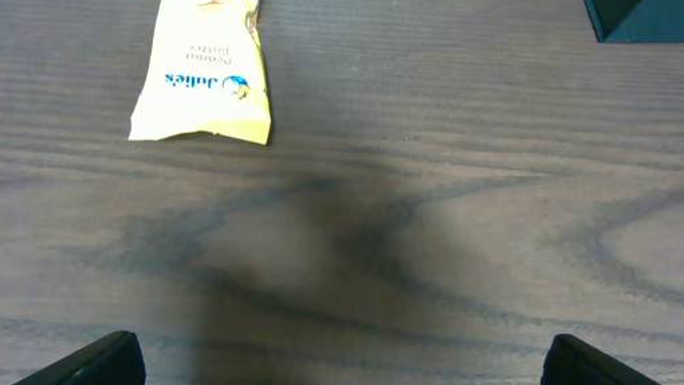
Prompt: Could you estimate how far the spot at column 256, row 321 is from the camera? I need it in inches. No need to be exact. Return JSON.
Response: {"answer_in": 7}

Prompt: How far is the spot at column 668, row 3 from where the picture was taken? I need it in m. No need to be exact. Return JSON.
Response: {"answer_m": 0.24}

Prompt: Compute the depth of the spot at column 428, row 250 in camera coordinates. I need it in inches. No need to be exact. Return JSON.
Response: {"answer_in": 8}

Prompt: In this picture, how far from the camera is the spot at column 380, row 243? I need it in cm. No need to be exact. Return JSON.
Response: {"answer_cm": 21}

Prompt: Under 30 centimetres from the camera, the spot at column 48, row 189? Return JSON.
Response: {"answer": true}

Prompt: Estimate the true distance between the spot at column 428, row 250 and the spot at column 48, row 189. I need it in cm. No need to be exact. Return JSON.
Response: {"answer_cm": 18}

